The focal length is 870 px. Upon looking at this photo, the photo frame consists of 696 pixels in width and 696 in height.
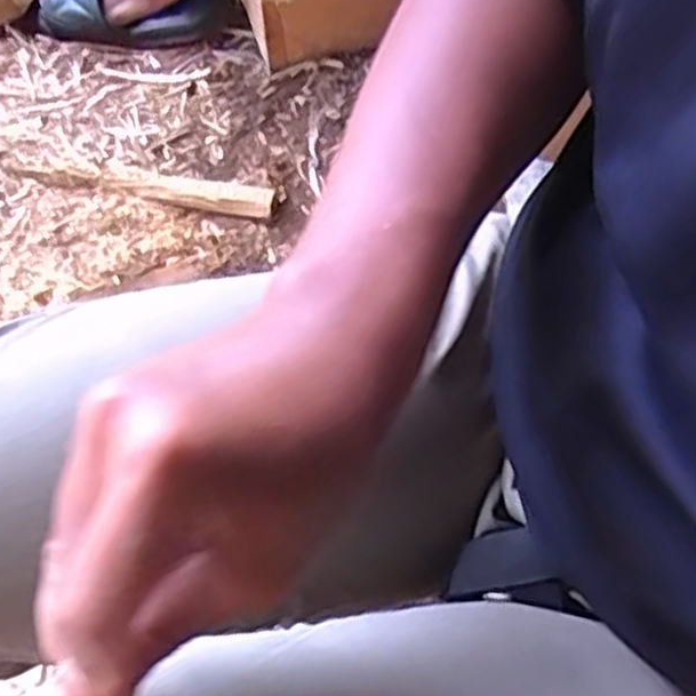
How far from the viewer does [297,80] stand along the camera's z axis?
93.6 cm

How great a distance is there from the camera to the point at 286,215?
87.9 cm

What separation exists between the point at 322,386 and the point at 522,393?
0.156 meters

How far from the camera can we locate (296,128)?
0.920 m

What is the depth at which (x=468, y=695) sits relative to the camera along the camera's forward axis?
29.5 cm

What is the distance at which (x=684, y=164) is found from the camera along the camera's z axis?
10.17 inches

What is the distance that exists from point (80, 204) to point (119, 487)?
0.710 metres

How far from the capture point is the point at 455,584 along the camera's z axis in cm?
43.4

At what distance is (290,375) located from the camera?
0.809 feet

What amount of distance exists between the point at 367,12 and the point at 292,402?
0.755 m

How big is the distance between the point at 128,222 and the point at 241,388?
2.125 ft

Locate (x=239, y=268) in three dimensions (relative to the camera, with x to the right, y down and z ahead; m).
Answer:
(-0.108, -0.078, 0.845)

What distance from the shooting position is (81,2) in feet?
3.137

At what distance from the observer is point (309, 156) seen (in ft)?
2.993

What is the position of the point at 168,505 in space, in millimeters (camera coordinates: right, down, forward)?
(-44, 39, 207)

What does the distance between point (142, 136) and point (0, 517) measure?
0.652 m

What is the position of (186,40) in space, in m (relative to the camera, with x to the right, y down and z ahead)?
(-0.182, -0.343, 0.966)

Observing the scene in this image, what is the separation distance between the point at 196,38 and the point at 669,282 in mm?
810
